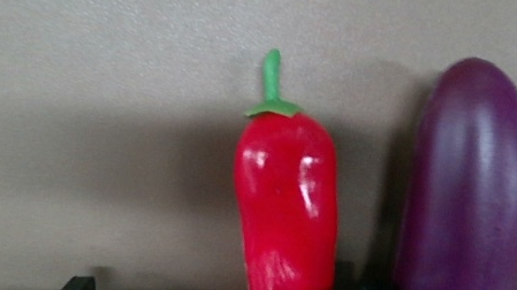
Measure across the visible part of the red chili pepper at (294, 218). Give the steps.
Real size ≈ 2.9 cm
Opposite edges: (241, 220), (336, 218)
Size in pixels = √((336 − 241)² + (220 − 218)²) = 95 px
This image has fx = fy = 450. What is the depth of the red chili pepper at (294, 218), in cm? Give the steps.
Distance = focal length × real size ÷ size in pixels = 450 × 2.9 ÷ 95 = 13.7 cm
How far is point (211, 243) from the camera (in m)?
0.158
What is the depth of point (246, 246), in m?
0.140
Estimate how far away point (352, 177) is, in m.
0.158
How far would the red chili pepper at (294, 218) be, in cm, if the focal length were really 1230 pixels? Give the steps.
Distance = focal length × real size ÷ size in pixels = 1230 × 2.9 ÷ 95 = 37.5 cm
